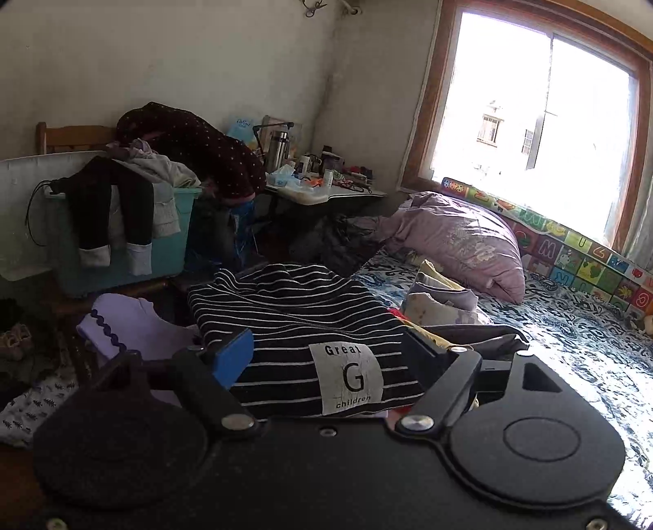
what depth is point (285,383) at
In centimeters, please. Relative to the camera, point (285,383) sits at a depth of 17.8 centimeters.
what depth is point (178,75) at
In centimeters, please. Relative to the camera, point (178,75) sits at a depth of 103.2 centimeters.
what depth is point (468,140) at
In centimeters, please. Relative to the camera, point (468,140) sits at a depth of 162.3 centimeters.
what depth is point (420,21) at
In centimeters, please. Relative to the camera, point (420,21) sits at a depth of 153.5 centimeters.
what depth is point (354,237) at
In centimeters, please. Relative to the camera, point (354,237) sits at a depth of 158.5 centimeters.
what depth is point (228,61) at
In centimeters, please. Relative to the camera, point (228,61) sits at a depth of 121.3 centimeters.
